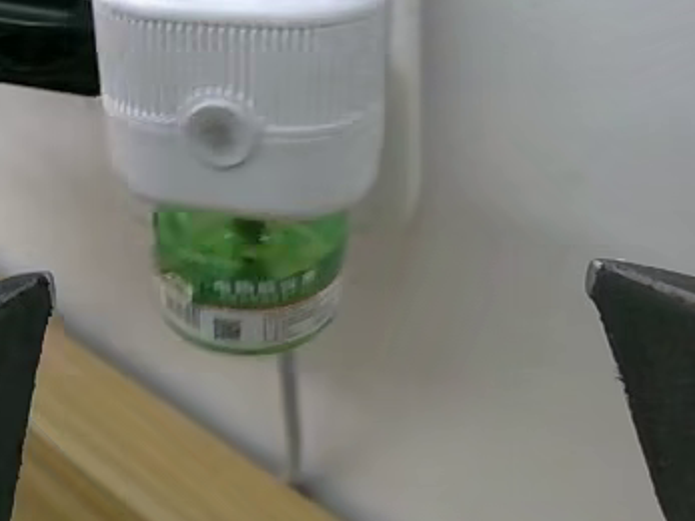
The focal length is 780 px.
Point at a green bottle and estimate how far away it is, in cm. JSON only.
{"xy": [249, 287], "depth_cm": 16.6}
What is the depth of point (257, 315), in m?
0.171
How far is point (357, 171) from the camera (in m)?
0.144
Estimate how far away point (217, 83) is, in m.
0.133
